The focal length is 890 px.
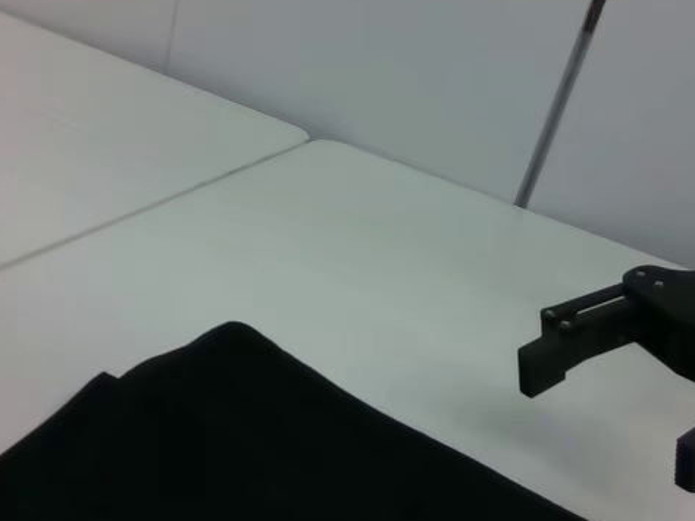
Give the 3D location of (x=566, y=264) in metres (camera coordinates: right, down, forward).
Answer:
(0.165, 0.003, 0.694)

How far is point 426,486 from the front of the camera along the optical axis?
38.2 cm

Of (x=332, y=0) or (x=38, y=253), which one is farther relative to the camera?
(x=332, y=0)

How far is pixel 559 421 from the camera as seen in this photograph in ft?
1.57

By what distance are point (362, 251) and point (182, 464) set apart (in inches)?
11.23

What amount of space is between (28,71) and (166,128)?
0.14 metres

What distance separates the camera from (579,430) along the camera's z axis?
478 mm

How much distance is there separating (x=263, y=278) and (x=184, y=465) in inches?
7.85

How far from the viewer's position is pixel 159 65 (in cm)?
88.5

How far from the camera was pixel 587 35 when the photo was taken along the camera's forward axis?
72.7 cm

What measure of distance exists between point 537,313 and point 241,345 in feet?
0.79

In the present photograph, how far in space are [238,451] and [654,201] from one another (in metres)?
0.50

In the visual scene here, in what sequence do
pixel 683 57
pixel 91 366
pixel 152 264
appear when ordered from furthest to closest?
pixel 683 57 → pixel 152 264 → pixel 91 366

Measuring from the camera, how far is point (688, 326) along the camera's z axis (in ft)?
1.15

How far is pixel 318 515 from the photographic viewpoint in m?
0.35

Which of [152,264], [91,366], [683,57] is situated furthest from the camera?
[683,57]

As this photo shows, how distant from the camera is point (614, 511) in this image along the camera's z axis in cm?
42.1

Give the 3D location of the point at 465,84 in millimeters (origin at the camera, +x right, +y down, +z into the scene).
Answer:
(100, -151, 776)

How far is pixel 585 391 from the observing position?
51.9 cm

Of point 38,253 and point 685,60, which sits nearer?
point 38,253

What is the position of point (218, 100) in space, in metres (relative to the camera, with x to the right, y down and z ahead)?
(-0.123, -0.152, 0.845)

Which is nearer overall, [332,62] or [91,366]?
[91,366]

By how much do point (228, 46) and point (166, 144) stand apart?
0.18 m
